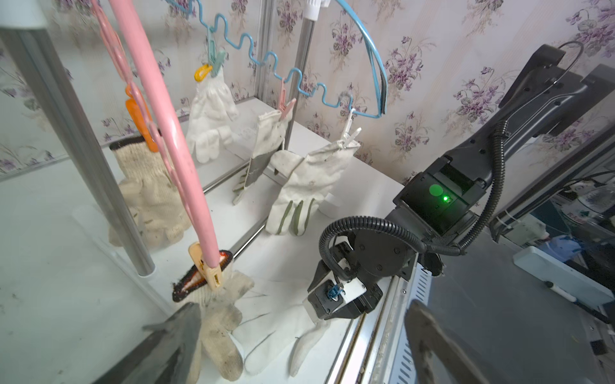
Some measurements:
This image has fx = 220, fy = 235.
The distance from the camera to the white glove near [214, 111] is 48.7 centimetres.
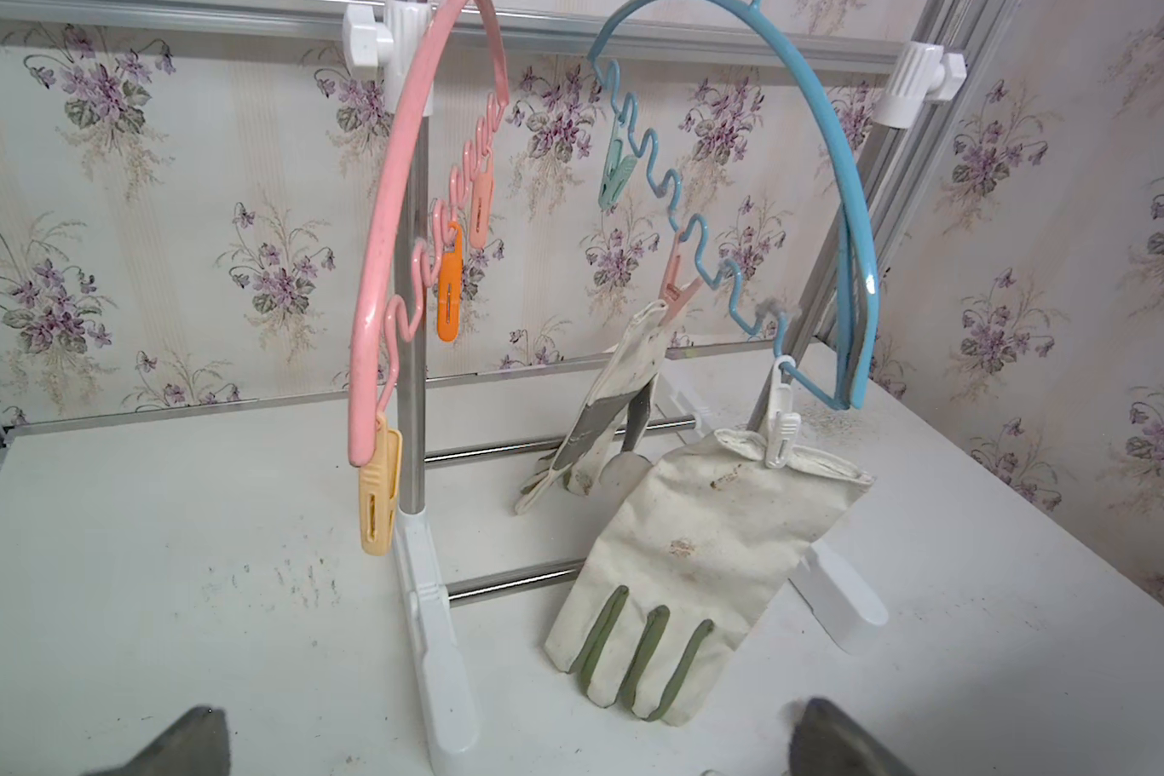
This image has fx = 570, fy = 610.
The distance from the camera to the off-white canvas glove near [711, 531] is 43.0 centimetres.
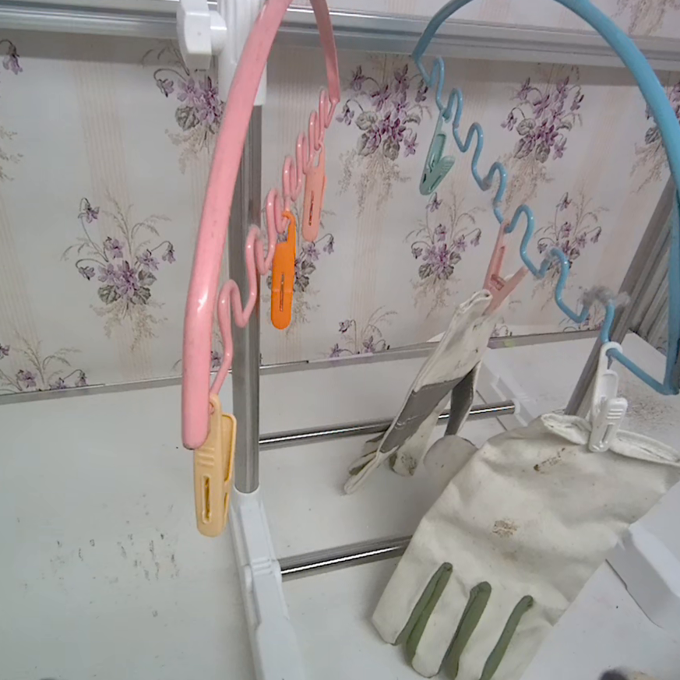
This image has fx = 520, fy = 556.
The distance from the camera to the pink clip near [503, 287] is 43.9 centimetres.
